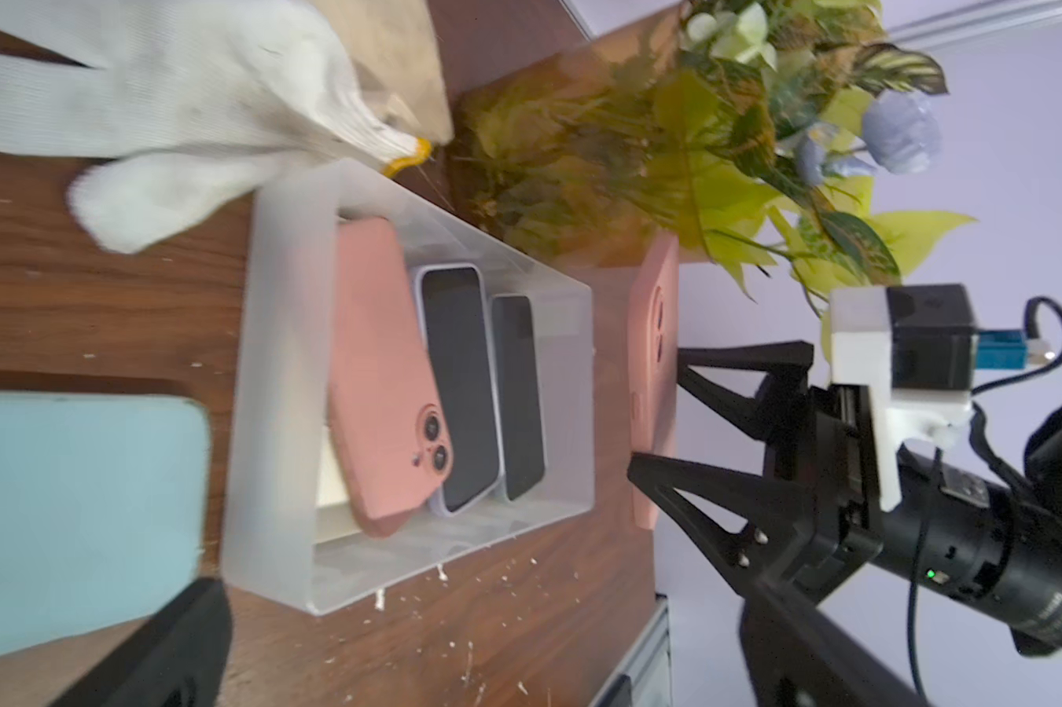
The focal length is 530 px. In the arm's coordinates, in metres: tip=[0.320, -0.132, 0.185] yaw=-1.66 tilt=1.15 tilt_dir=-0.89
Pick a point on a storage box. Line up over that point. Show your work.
Storage box: at (276, 561)
Where the gripper would land: (73, 496)
Error right in the image ≈ 0.067 m
Error up in the image ≈ -0.030 m
Image right, in the arm's axes = (cos(yaw), sin(yaw)) = (cos(-1.66), sin(-1.66)) = (-0.089, -0.996)
Image up, in the arm's axes = (-sin(yaw), cos(yaw)) = (0.996, -0.089)
Move = error right * image right + error up * image up = 0.067 * (-0.089, -0.996) + (-0.030) * (0.996, -0.089) = (-0.036, -0.064) m
Target = tip + move = (0.320, -0.132) + (-0.036, -0.064) = (0.284, -0.196) m
Length of the move = sqrt((-0.036)^2 + (-0.064)^2) = 0.073 m
Lined up to begin with (within 0.02 m)? 0.073 >= 0.02, so no
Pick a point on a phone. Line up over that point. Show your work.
Phone: at (449, 286)
Where the gripper would land: (73, 496)
Error right in the image ≈ 0.202 m
Error up in the image ≈ 0.100 m
Image right, in the arm's axes = (cos(yaw), sin(yaw)) = (cos(-1.66), sin(-1.66)) = (-0.089, -0.996)
Image up, in the arm's axes = (-sin(yaw), cos(yaw)) = (0.996, -0.089)
Move = error right * image right + error up * image up = 0.202 * (-0.089, -0.996) + 0.100 * (0.996, -0.089) = (0.082, -0.210) m
Target = tip + move = (0.320, -0.132) + (0.082, -0.210) = (0.402, -0.342) m
Length of the move = sqrt(0.082^2 + (-0.210)^2) = 0.225 m
Lined up to begin with (within 0.02 m)? 0.225 >= 0.02, so no
